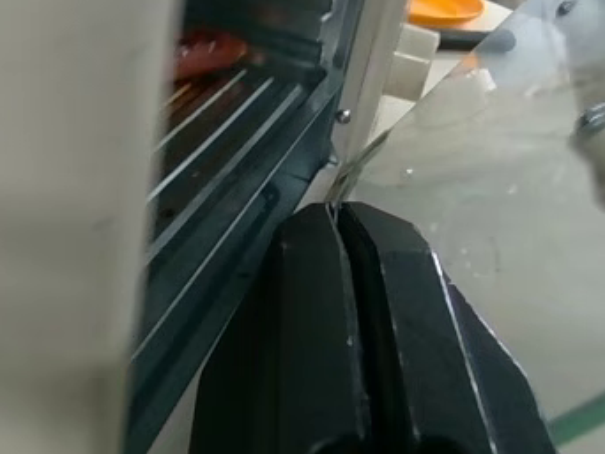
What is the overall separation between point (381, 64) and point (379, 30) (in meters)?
0.017

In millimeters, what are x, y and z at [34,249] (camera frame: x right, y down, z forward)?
(-27, 2, 70)

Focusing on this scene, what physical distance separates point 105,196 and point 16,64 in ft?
0.048

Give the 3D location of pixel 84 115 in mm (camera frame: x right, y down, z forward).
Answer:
(-20, -10, 63)

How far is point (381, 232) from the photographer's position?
0.079 metres

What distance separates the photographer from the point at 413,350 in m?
0.065

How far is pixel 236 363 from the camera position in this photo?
76 millimetres

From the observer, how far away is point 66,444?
0.272 feet

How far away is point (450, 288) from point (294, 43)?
245 millimetres

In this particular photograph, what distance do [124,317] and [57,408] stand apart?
1.6 cm

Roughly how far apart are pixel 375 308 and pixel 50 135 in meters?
0.035

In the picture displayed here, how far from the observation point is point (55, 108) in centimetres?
6.3

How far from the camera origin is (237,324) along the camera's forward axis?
3.18 inches

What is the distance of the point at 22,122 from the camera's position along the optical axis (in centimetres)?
6.4

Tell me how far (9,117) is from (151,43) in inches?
0.60

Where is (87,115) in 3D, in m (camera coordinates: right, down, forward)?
(-0.020, -0.010, 0.063)

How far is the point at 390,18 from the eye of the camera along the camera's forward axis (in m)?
0.279

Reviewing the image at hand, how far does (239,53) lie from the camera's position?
30.9cm
